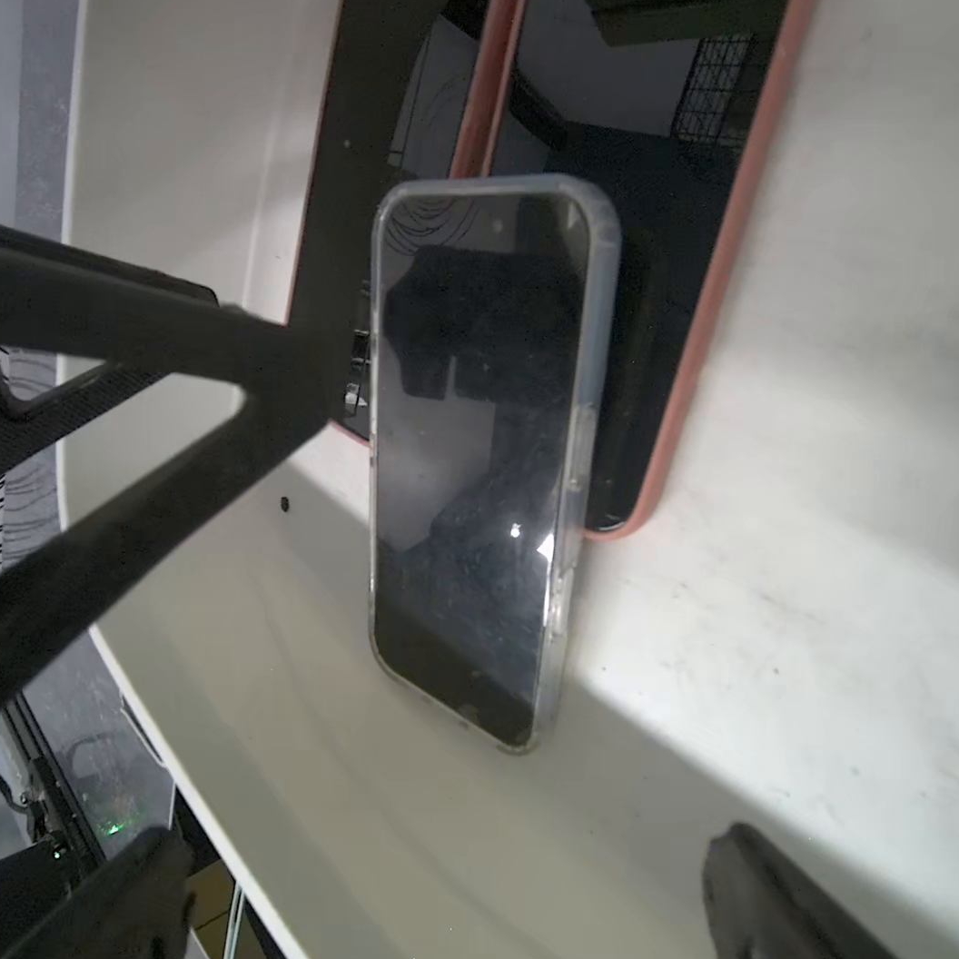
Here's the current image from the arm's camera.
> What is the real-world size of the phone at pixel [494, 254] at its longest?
Around 15.2 centimeters.
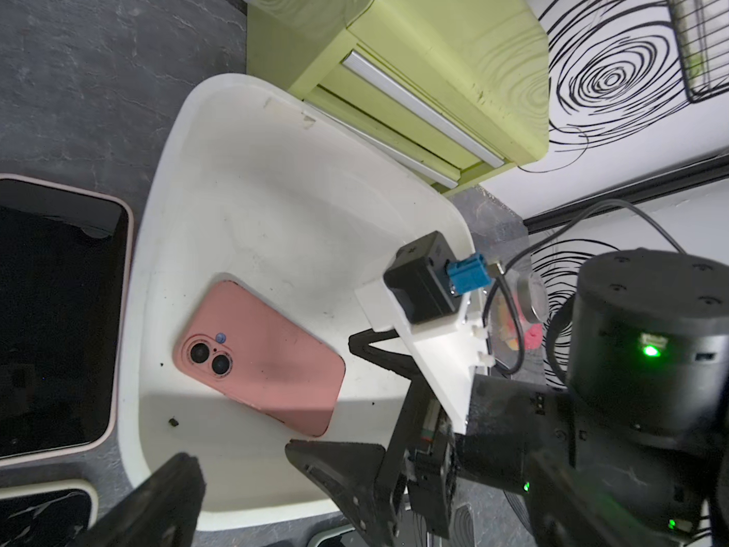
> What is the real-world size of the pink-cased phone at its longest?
Around 14.7 centimeters.
